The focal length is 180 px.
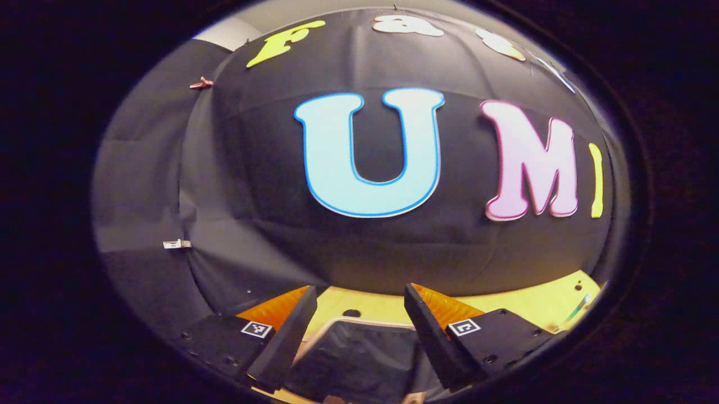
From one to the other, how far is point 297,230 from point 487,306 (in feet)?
1.838

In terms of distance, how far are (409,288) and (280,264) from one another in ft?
1.494

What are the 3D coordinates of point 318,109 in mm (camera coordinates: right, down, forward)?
(-85, -230, 323)

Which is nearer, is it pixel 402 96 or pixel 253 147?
pixel 402 96

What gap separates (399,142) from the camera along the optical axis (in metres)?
0.303

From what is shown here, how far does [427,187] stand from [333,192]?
176mm

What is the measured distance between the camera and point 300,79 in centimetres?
33.3

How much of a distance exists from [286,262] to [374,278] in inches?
10.14

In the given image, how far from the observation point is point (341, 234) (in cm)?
38.8

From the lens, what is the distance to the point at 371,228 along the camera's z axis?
0.362 m

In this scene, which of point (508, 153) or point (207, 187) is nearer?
point (508, 153)

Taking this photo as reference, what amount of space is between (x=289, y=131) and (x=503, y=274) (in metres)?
0.651

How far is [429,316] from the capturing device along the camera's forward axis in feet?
0.270

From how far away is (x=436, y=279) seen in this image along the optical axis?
1.215 feet

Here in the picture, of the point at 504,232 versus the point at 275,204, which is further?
the point at 275,204

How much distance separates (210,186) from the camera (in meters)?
0.391

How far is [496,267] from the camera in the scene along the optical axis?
314 millimetres

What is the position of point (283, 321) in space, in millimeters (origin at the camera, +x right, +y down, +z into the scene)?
(-43, 76, 77)

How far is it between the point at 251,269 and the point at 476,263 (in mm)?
595

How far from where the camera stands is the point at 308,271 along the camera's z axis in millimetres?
474

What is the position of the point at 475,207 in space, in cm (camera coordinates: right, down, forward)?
(22.6, 0.5, 29.6)
